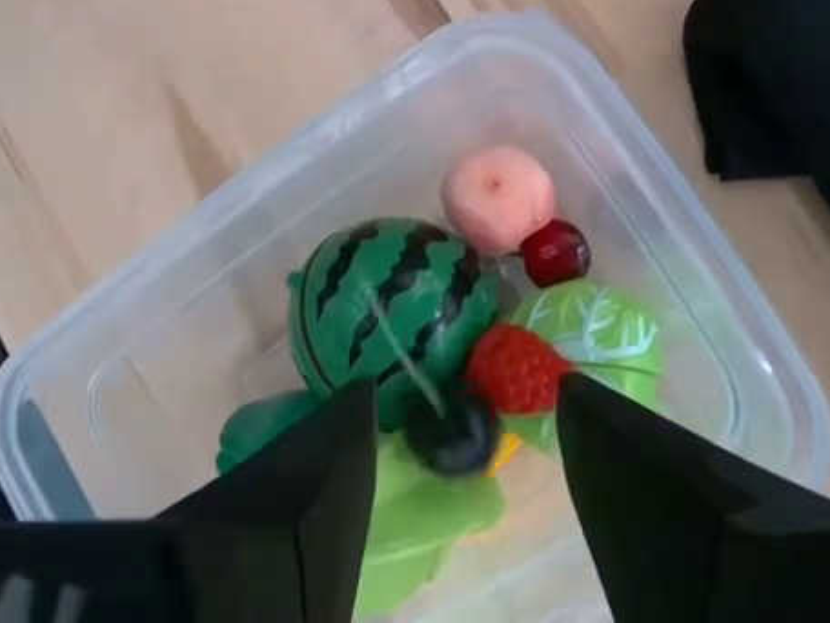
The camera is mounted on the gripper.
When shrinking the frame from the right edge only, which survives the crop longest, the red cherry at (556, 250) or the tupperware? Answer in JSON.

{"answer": "the tupperware"}

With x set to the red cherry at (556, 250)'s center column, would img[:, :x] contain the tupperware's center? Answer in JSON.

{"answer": "yes"}

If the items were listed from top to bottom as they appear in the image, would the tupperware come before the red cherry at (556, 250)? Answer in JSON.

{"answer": "no"}

